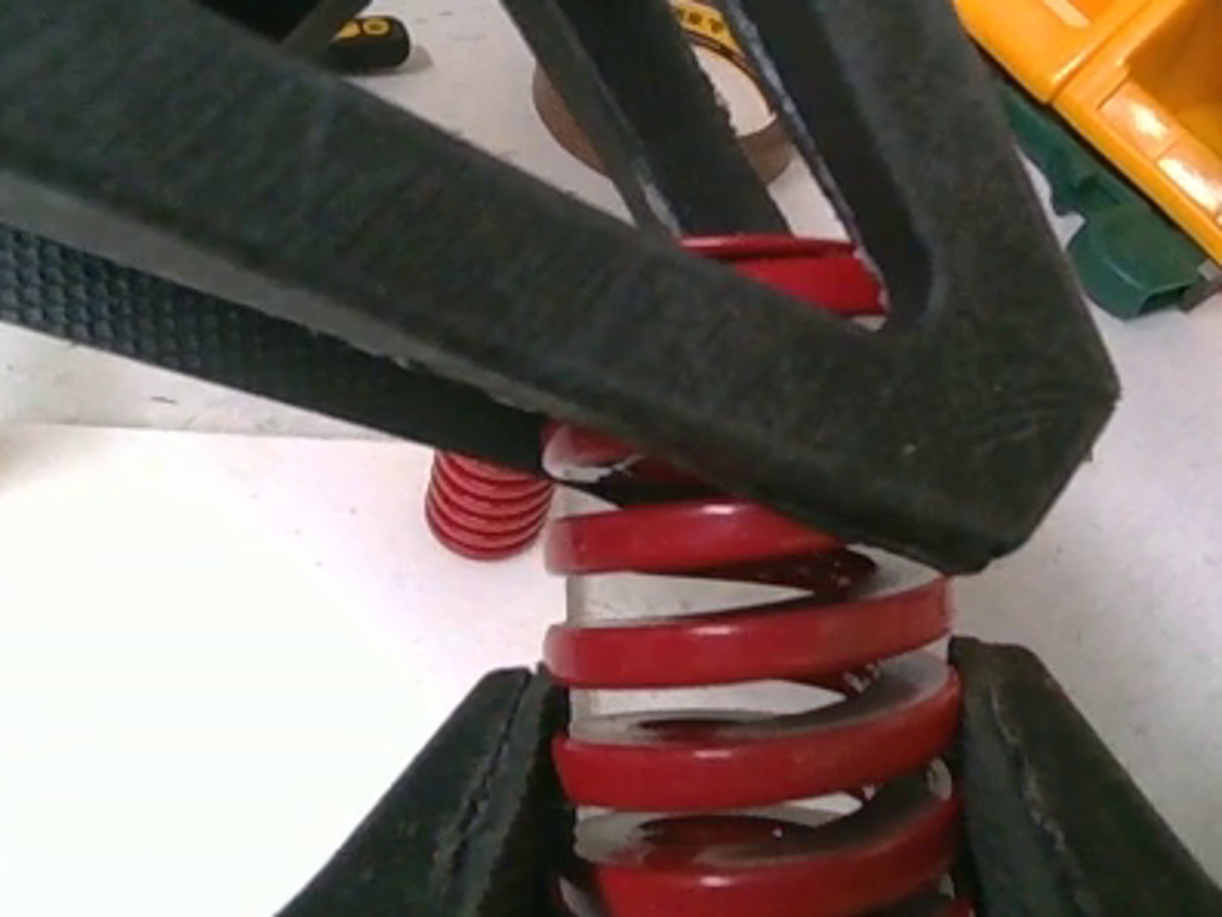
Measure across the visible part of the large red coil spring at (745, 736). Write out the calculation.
Actual size ≈ 2.7 cm
Endpoints: (557, 742), (951, 731)
Size in pixels = sqrt((951 - 557)^2 + (742 - 731)^2) = 394 px
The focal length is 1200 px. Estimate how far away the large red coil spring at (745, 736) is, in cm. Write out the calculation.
Depth = focal length * actual size / size in pixels = 1200 * 2.7 / 394 = 8.2 cm
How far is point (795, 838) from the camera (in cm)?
7.9
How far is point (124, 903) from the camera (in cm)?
22.9
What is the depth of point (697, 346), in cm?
6.7
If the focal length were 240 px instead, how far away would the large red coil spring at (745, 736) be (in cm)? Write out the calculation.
Depth = focal length * actual size / size in pixels = 240 * 2.7 / 394 = 1.6 cm
